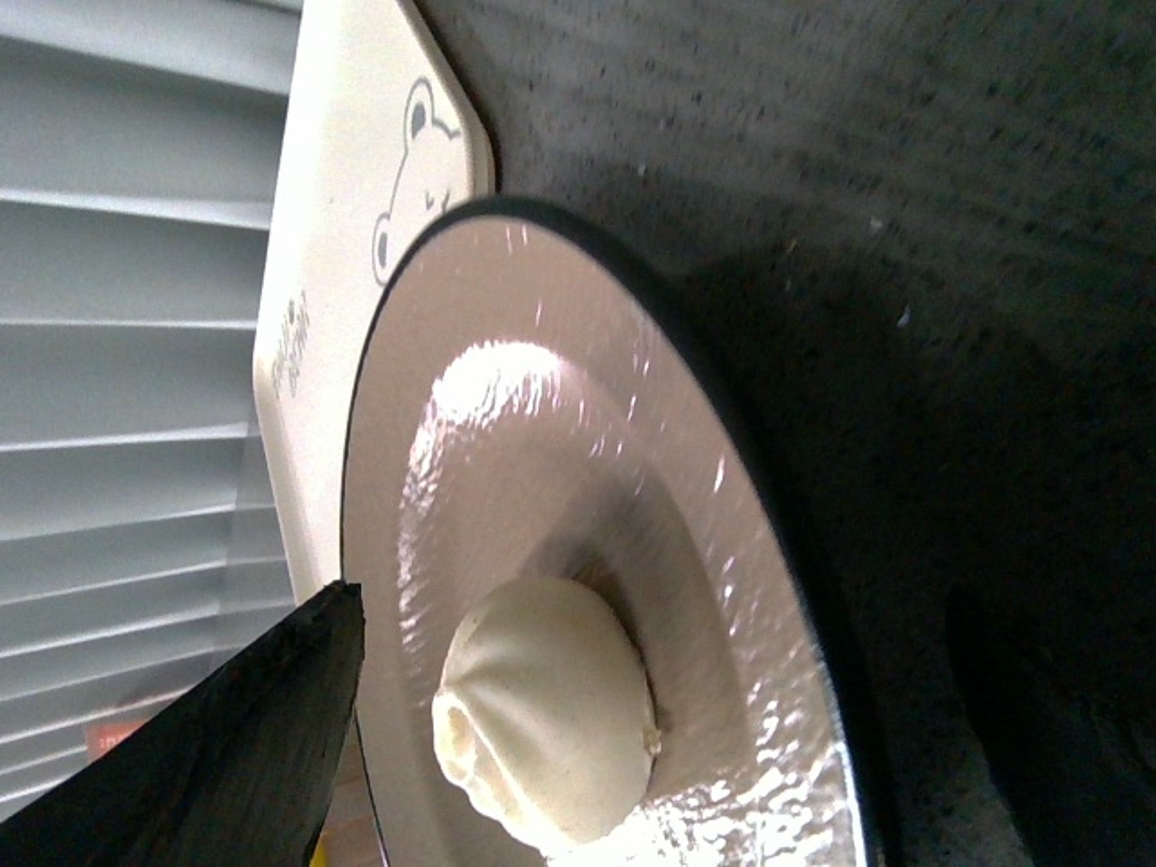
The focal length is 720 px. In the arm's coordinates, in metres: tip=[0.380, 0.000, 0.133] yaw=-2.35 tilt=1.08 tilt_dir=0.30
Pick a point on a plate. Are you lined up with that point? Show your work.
Plate: at (526, 436)
Going straight down, the gripper lands at: (898, 552)
Gap right in the picture ~ -0.088 m
Gap up in the picture ~ 0.015 m
Picture right, in the arm's axes = (cos(yaw), sin(yaw)) = (cos(-2.35), sin(-2.35)) = (-0.703, -0.711)
Picture up, in the arm's axes = (-sin(yaw), cos(yaw)) = (0.711, -0.703)
Move = gap right * picture right + gap up * picture up = -0.088 * (-0.703, -0.711) + 0.015 * (0.711, -0.703) = (0.073, 0.052) m
Target = tip + move = (0.380, 0.000) + (0.073, 0.052) = (0.453, 0.052) m
Distance to move = sqrt(0.073**2 + 0.052**2) = 0.090 m
Lined up (within 0.02 m)? 0.090 >= 0.02, so no
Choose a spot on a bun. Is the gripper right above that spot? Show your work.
Bun: at (544, 732)
Going straight down, the gripper lands at: (898, 552)
Gap right in the picture ~ -0.039 m
Gap up in the picture ~ -0.039 m
Picture right, in the arm's axes = (cos(yaw), sin(yaw)) = (cos(-2.35), sin(-2.35)) = (-0.703, -0.711)
Picture up, in the arm's axes = (-sin(yaw), cos(yaw)) = (0.711, -0.703)
Move = gap right * picture right + gap up * picture up = -0.039 * (-0.703, -0.711) + (-0.039) * (0.711, -0.703) = (0.000, 0.055) m
Target = tip + move = (0.380, 0.000) + (0.000, 0.055) = (0.380, 0.055) m
Distance to move = sqrt(0.000**2 + 0.055**2) = 0.055 m
Lined up (within 0.02 m)? 0.055 >= 0.02, so no
